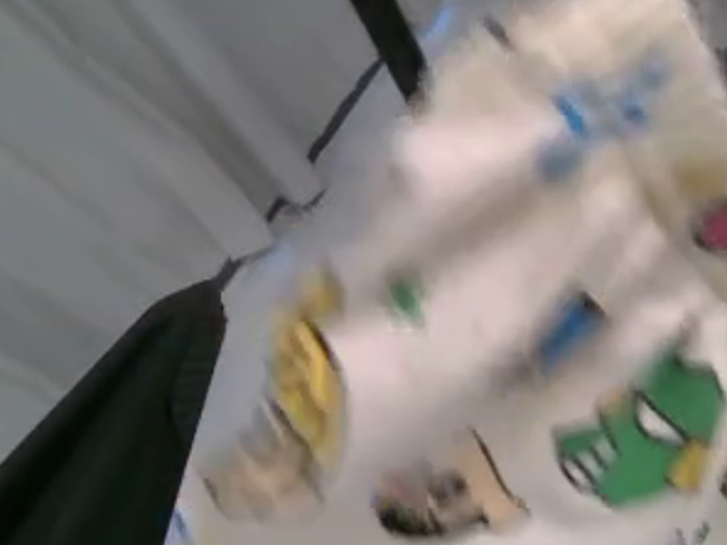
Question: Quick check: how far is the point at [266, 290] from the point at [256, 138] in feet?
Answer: 1.0 feet.

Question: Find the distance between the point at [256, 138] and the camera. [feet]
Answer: 5.0 feet.

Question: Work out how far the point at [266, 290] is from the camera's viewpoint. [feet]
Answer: 5.3 feet.

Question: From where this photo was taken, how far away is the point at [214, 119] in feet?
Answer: 4.9 feet.

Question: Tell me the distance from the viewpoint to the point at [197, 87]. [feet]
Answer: 4.7 feet.

